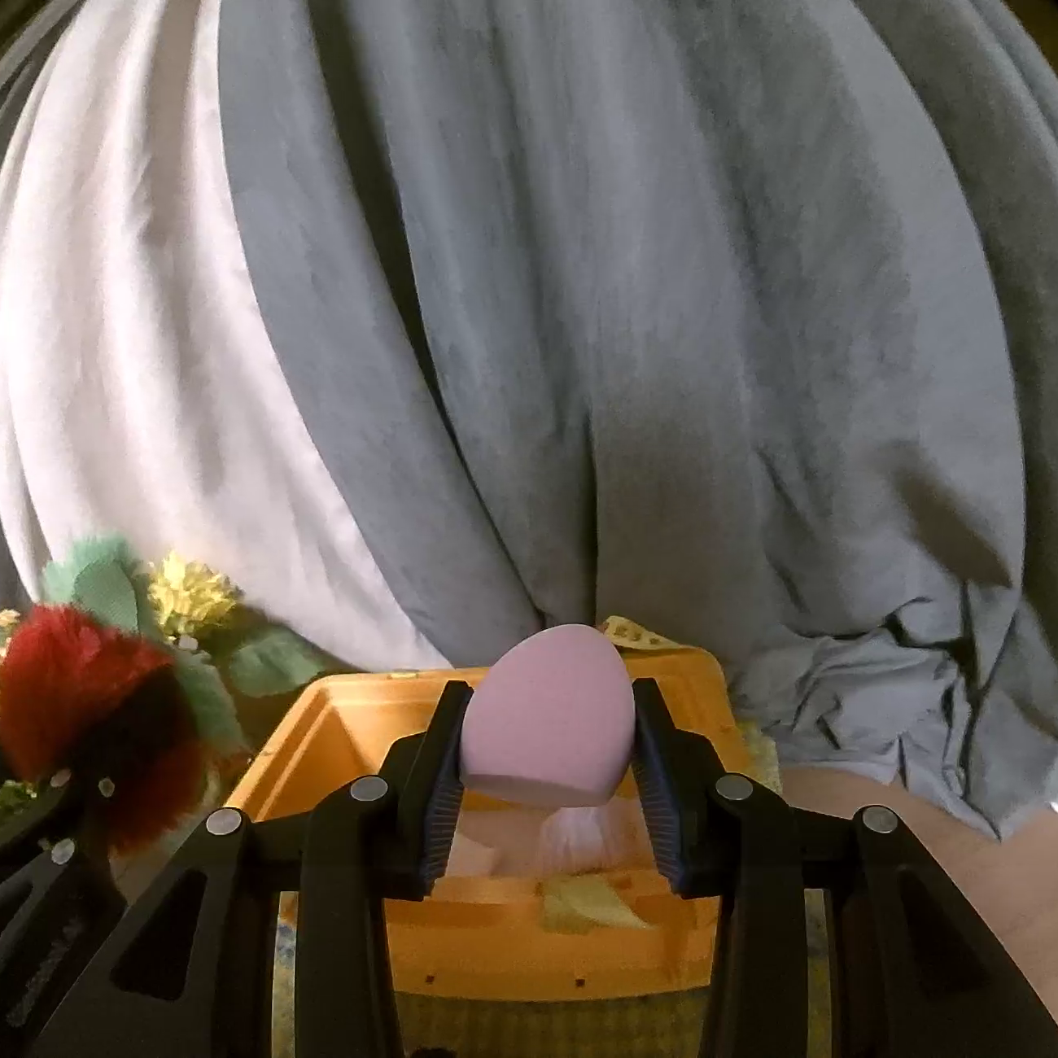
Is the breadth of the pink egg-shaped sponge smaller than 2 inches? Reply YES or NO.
YES
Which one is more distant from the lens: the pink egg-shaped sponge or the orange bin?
orange bin
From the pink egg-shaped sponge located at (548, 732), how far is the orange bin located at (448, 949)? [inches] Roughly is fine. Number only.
10
